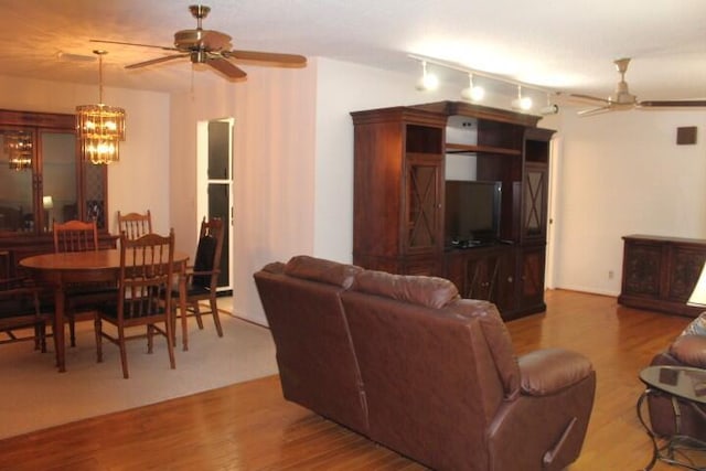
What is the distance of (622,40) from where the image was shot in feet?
14.3

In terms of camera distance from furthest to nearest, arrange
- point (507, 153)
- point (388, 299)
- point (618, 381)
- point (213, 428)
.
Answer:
1. point (507, 153)
2. point (618, 381)
3. point (213, 428)
4. point (388, 299)

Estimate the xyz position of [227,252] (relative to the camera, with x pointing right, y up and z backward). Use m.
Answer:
(-1.54, -0.20, -7.16)

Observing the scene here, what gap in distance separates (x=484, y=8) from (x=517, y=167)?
9.26 feet

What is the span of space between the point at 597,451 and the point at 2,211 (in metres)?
5.57

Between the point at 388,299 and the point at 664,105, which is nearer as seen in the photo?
the point at 388,299

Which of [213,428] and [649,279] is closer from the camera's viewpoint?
[213,428]

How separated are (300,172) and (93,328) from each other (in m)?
2.50

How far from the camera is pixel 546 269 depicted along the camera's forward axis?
8062 mm

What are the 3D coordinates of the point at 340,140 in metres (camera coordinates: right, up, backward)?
(-0.11, 0.86, -5.27)

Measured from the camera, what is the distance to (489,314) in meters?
2.33

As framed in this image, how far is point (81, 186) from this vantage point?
6.19 m

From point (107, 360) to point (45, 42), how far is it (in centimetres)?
251

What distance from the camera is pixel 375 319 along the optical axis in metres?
2.62

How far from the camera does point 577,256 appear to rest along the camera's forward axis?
791cm

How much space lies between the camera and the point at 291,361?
11.0 ft

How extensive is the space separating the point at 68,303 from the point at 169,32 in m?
2.21

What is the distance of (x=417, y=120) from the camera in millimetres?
5027

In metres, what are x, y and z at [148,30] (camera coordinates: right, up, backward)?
(-1.46, 1.47, -4.18)

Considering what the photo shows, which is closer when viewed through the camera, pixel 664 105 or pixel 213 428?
pixel 213 428

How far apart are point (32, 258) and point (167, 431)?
7.08 ft

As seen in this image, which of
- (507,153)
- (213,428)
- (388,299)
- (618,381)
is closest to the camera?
(388,299)

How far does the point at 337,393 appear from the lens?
3.09 meters
